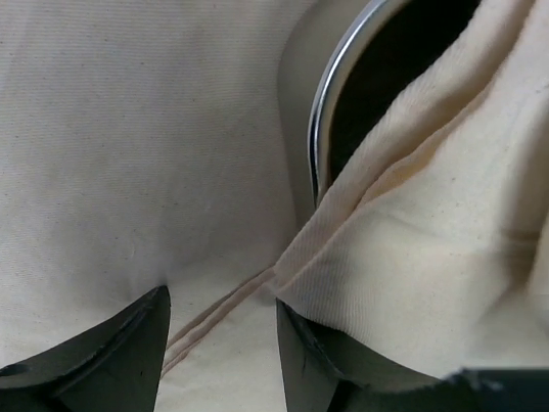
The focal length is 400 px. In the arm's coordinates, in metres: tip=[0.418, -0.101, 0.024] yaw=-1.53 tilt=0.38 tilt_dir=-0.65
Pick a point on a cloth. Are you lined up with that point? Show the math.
Cloth: at (415, 255)
Going straight down, the gripper lands at: (219, 281)
Error right in the picture ≈ 0.071 m
Error up in the picture ≈ 0.013 m
Picture right, in the arm's axes = (cos(yaw), sin(yaw)) = (cos(-1.53), sin(-1.53)) = (0.041, -0.999)
Picture up, in the arm's axes = (-sin(yaw), cos(yaw)) = (0.999, 0.041)
Move = error right × picture right + error up × picture up = 0.071 × (0.041, -0.999) + 0.013 × (0.999, 0.041) = (0.016, -0.070) m
Target = tip + move = (0.418, -0.101) + (0.016, -0.070) = (0.434, -0.171) m
Distance to move = √(0.016² + (-0.070)²) = 0.072 m
Lined up (within 0.02 m)? 0.072 ≥ 0.02, so no
